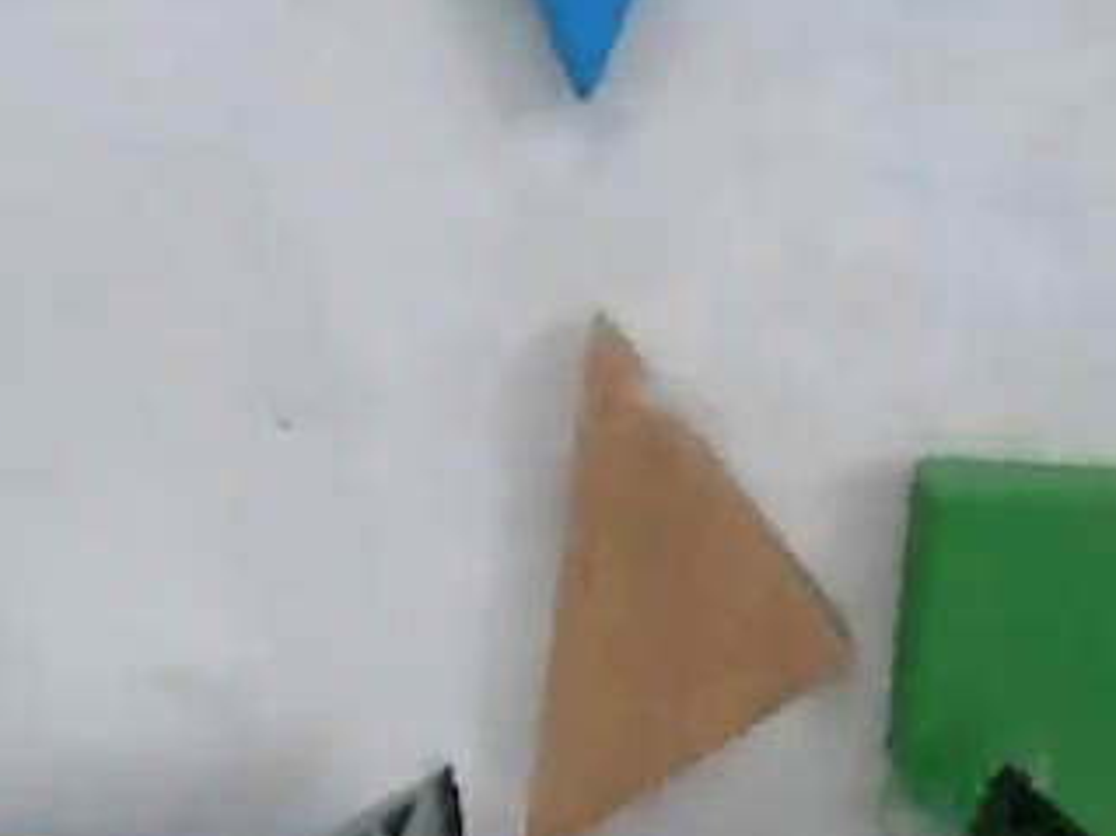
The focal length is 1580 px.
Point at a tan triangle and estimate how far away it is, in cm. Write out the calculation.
Position in the image: (690, 620)
Edge pixels: (560, 587), (841, 621)
Span in pixels = sqrt((841 - 560)^2 + (621 - 587)^2) = 283 px
Physical span: about 2.3 cm
Distance from the camera = focal length * physical span / span in pixels = 1580 * 2.3 / 283 = 12.8 cm
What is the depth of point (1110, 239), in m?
0.121
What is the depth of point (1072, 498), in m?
0.121
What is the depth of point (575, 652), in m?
0.133
